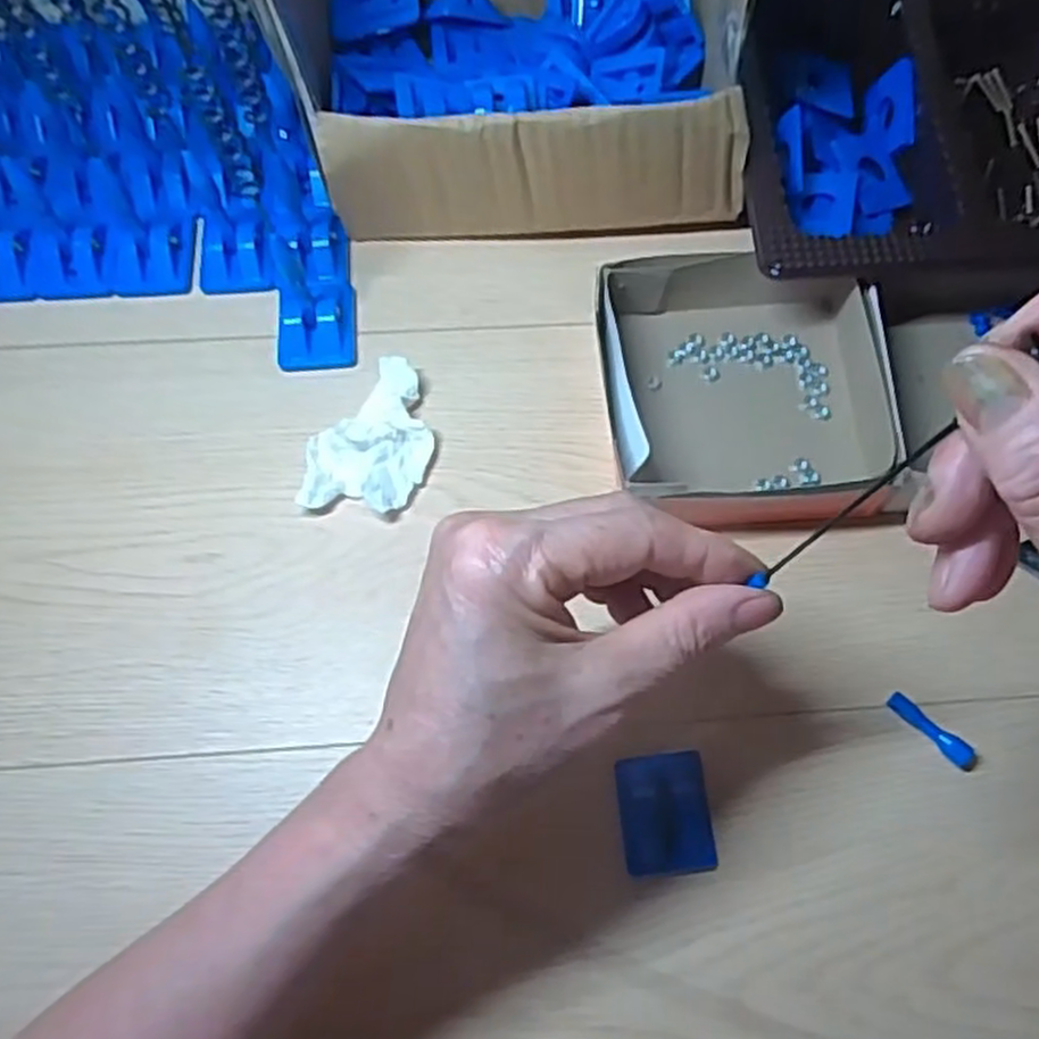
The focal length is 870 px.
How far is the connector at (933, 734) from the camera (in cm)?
35.4
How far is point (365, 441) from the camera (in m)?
0.377
